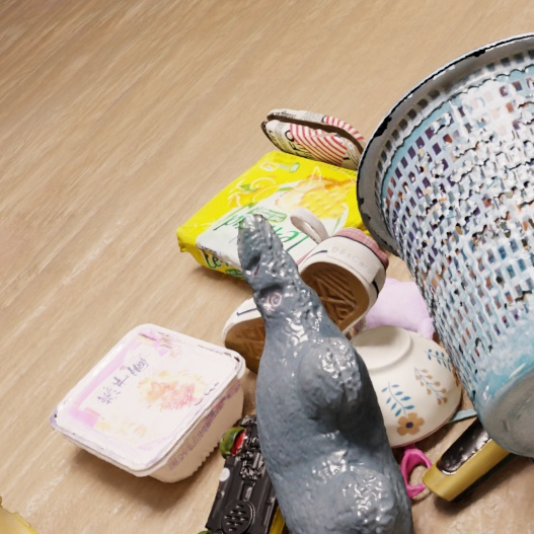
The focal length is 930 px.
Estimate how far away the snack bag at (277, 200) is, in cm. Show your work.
Opposite edges: (194, 258), (354, 172)
Physical size ≈ 19.2 cm
Size in the image = sqrt((354 - 194)^2 + (258 - 172)^2) = 182 px
Depth = focal length * physical size / size in the image = 930 * 19.2 / 182 = 98.1 cm
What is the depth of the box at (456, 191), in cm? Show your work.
Opposite edges: (461, 109), (461, 254)
Physical size ≈ 14.4 cm
Size in the image = 254 - 109 = 145 px
Depth = focal length * physical size / size in the image = 930 * 14.4 / 145 = 92.4 cm
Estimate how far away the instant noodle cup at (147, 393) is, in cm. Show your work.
Opposite edges: (206, 341), (106, 461)
Physical size ≈ 14.3 cm
Size in the image = sqrt((206 - 106)^2 + (461 - 341)^2) = 156 px
Depth = focal length * physical size / size in the image = 930 * 14.3 / 156 = 85.2 cm
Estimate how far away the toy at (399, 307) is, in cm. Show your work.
Opposite edges: (364, 318), (434, 330)
Physical size ≈ 6.4 cm
Size in the image = sqrt((434 - 364)^2 + (330 - 318)^2) = 71 px
Depth = focal length * physical size / size in the image = 930 * 6.4 / 71 = 83.8 cm
